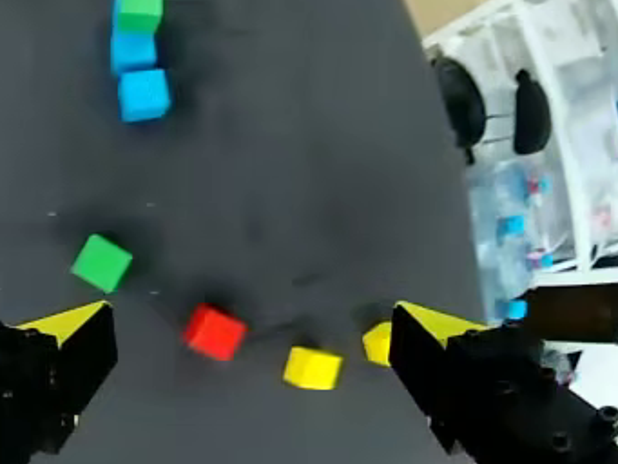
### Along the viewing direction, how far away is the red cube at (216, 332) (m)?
0.26

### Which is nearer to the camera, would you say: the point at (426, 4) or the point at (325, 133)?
point at (325, 133)

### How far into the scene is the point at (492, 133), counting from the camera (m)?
1.22

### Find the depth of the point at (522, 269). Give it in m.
1.22

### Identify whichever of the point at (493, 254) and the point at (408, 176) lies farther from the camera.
point at (493, 254)

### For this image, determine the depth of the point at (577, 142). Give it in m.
1.13

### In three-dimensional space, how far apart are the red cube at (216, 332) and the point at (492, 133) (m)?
1.27

